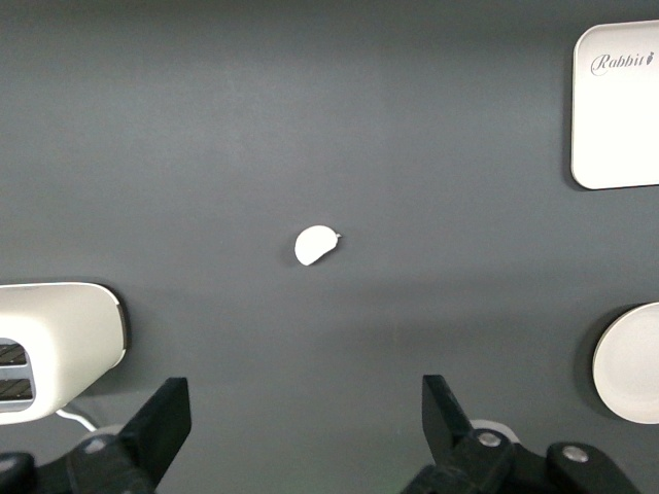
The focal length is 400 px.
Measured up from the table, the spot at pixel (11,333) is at 16.2 centimeters.
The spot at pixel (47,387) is 15.7 centimeters above the table.
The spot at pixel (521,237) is 0.0 centimeters above the table.
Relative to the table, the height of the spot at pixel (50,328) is 14.5 centimeters.
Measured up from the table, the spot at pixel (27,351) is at 16.0 centimeters.
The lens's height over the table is 58.1 centimeters.
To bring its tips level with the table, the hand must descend 42.8 centimeters.
